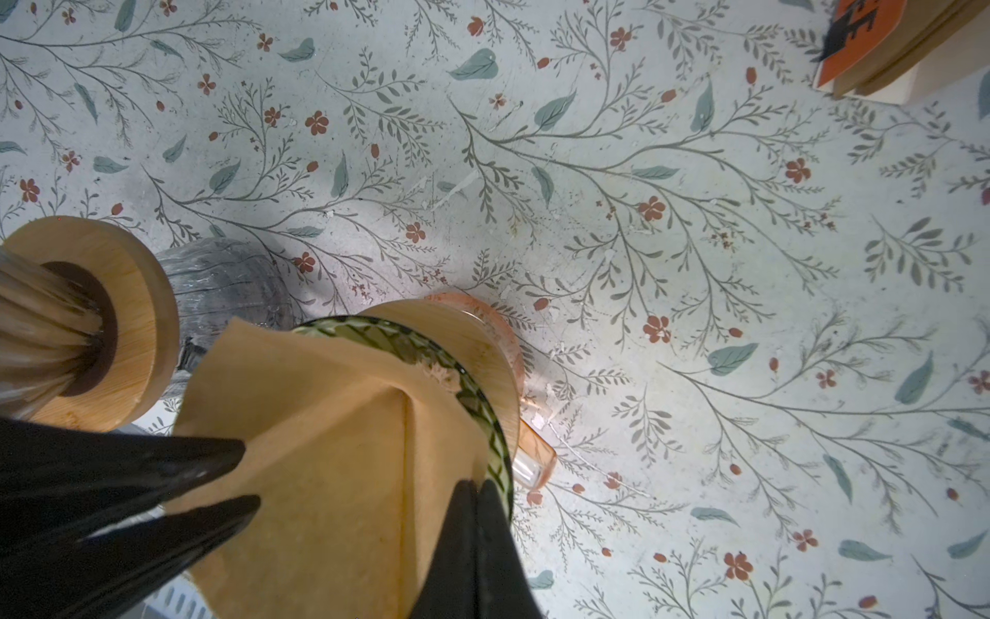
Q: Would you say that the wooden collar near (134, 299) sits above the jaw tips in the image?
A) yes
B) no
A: A
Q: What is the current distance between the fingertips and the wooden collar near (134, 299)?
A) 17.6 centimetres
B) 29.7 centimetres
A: A
